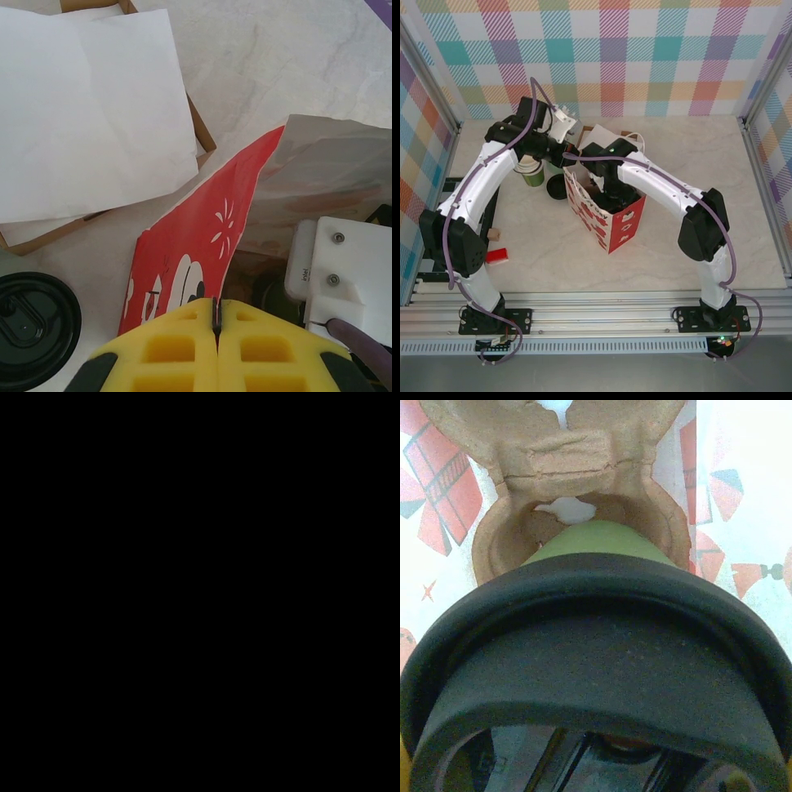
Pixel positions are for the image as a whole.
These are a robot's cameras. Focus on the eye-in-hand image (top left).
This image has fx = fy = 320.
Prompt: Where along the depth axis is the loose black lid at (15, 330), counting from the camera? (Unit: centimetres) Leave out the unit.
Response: 27.2

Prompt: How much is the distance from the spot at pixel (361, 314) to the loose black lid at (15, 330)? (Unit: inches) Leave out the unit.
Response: 10.6

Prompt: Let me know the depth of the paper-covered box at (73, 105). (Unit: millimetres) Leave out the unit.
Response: 309

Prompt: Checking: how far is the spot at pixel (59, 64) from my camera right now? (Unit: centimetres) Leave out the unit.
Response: 31.4

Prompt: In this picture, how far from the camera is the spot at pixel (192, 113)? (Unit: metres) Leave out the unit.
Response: 0.326

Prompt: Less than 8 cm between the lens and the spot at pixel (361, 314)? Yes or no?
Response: no

